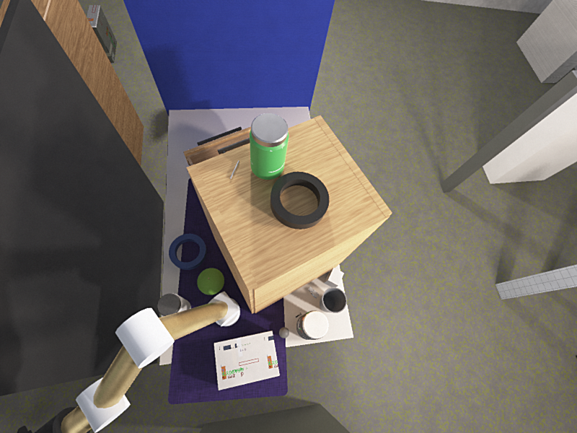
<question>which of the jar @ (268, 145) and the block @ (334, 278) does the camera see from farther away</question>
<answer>The block</answer>
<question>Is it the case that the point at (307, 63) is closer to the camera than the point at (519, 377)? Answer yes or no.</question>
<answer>Yes</answer>
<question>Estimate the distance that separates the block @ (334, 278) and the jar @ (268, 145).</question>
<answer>21.5 inches</answer>
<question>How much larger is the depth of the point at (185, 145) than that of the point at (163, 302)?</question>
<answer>13.8 inches</answer>
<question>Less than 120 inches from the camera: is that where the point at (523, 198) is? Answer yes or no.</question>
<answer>Yes</answer>
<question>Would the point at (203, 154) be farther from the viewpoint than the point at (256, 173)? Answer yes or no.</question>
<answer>Yes</answer>
